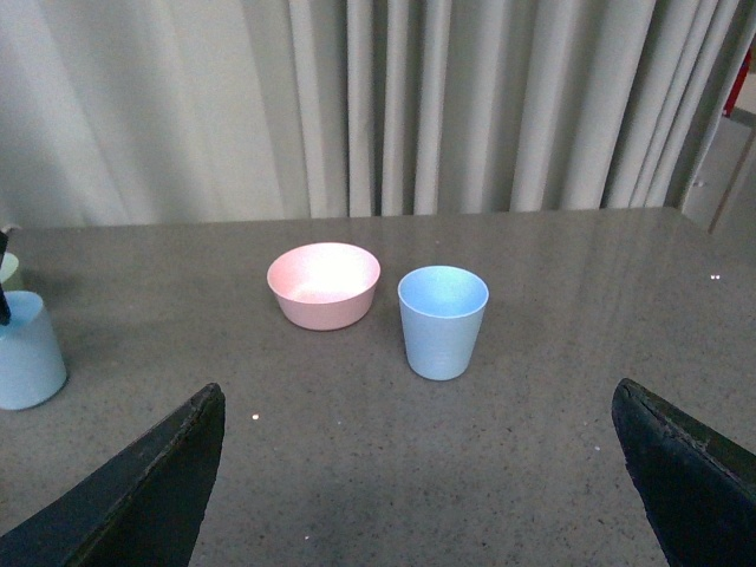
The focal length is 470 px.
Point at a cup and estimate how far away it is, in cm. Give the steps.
Location: (442, 298)
Endpoints: (443, 266), (443, 379)
Span in pixels = 379 - 266 = 113 px
Real span ≈ 10.4 cm
Distance from the camera = focal length * real span / span in pixels = 470 * 10.4 / 113 = 43.3 cm
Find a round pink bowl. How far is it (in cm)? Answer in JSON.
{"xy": [321, 282], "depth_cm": 56.0}
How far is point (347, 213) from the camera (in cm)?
74.5
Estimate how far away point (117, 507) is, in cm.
6.4
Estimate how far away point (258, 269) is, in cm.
60.3
